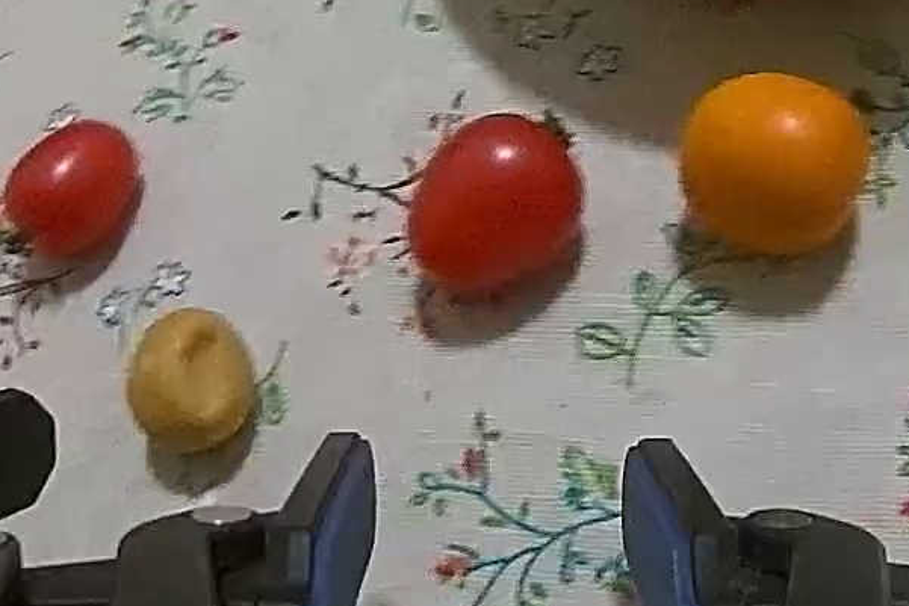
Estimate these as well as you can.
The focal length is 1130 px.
To bring the small tan fruit @ (191, 380) into the middle of the view after focusing on the red tomato @ (496, 206), should I tell the operator to pan right or left? left
Measuring horizontal pixel position from the image's left edge, is the red tomato @ (496, 206) farther from that edge than the small tan fruit @ (191, 380)? yes
